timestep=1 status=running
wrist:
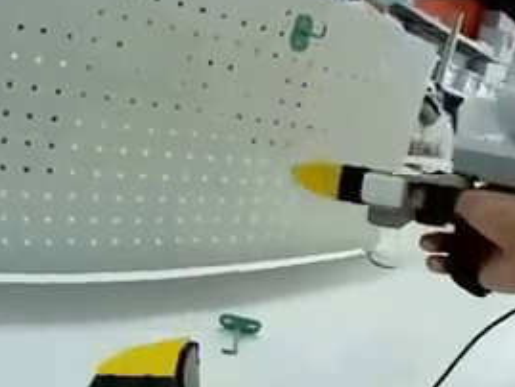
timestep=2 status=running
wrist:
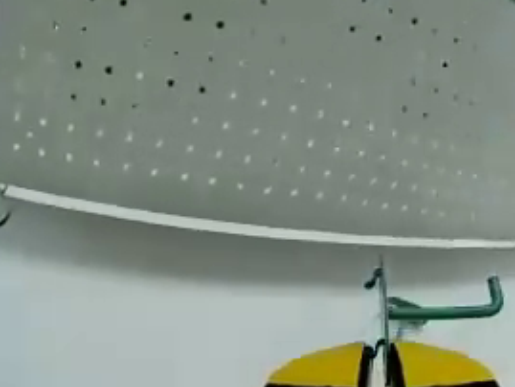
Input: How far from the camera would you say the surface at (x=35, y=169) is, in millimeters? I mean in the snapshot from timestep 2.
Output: 318 mm
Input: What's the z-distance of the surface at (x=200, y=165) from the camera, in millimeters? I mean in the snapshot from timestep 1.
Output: 455 mm
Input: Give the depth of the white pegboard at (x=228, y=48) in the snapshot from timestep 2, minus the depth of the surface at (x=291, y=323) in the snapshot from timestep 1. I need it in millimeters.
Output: -154 mm
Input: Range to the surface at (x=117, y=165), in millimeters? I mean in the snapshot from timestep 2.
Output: 330 mm
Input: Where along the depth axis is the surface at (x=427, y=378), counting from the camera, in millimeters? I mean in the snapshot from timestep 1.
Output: 375 mm
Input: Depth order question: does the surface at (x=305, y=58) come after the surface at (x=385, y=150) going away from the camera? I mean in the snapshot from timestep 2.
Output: no
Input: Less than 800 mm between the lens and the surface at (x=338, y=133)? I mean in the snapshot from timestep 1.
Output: yes
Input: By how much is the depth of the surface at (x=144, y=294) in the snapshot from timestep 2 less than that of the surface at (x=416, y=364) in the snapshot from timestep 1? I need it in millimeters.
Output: 111 mm
